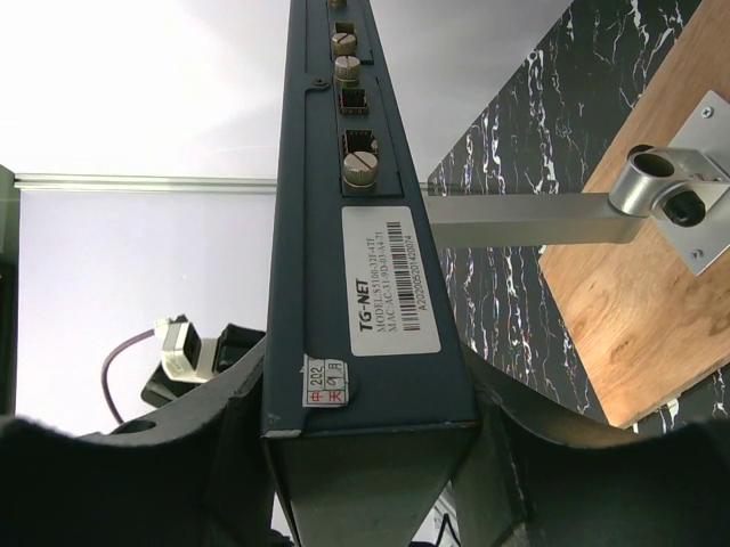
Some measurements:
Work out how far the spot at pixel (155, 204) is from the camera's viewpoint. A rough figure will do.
About 1.04 metres.
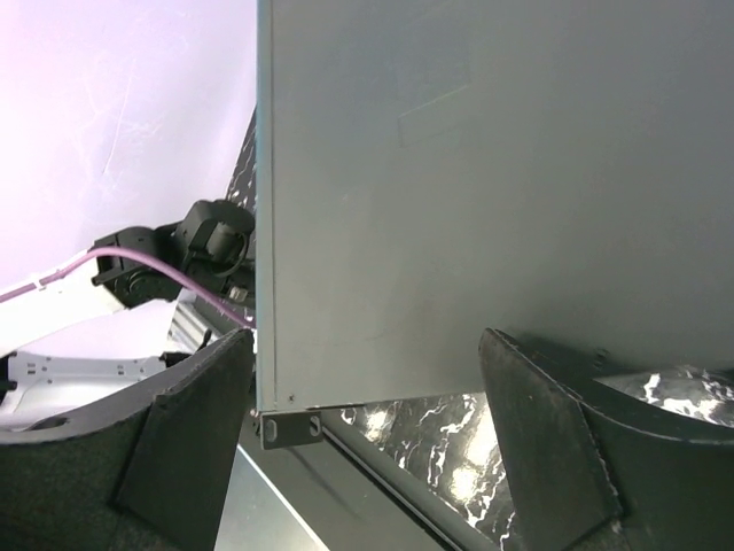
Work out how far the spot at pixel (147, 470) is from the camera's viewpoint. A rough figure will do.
About 0.08 metres.
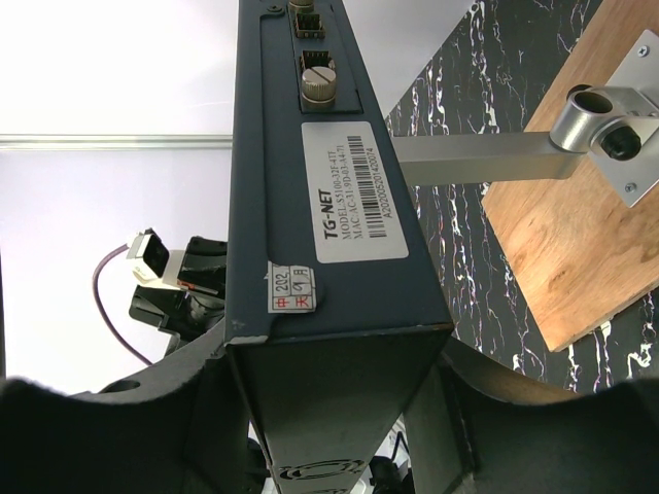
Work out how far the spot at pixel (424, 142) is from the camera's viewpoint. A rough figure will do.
About 0.31 metres.
